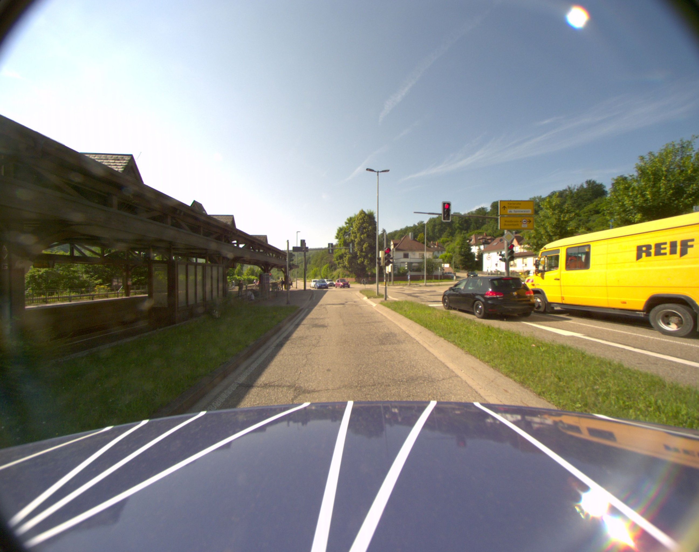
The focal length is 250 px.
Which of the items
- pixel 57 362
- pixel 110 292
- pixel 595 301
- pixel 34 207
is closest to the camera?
pixel 57 362

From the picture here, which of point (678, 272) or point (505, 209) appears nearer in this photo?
point (678, 272)

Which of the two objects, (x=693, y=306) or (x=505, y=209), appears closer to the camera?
(x=693, y=306)

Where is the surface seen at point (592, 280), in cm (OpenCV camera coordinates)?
(710, 5, 723)

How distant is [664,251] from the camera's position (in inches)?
222

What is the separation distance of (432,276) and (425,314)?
46.8m

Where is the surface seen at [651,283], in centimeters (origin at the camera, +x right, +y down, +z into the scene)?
(718, 13, 585)

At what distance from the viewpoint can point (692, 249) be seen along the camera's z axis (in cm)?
520

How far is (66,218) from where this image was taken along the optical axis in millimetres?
4514

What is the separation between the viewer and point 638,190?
13.4 m

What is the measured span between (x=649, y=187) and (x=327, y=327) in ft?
63.0

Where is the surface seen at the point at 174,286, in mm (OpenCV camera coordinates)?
(-5979, 263, 8321)

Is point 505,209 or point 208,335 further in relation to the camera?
point 505,209

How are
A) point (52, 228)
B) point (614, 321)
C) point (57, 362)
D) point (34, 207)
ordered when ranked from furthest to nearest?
point (614, 321) > point (52, 228) > point (34, 207) > point (57, 362)

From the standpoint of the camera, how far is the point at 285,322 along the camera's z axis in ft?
29.1

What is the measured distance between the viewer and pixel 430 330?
22.1ft

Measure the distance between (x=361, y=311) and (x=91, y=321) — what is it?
13229 mm

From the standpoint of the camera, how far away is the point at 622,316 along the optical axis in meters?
6.76

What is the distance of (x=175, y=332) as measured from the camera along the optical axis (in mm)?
7522

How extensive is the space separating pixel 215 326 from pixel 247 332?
68.2 inches

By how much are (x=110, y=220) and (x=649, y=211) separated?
75.2ft

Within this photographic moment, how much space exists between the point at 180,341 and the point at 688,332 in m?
11.6

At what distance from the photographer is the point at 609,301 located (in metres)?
6.81
